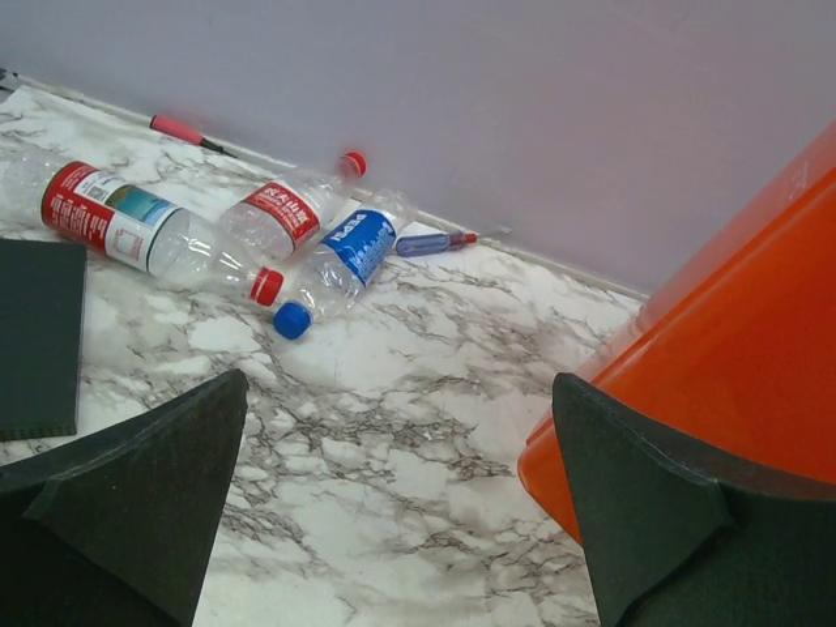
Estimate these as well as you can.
Query: Tell me where the blue label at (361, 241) is, measured from the fingertips: x, y, z in cm, camera axes x right, y down, z forward.
Result: (-5.6, -9.9, 37.4)
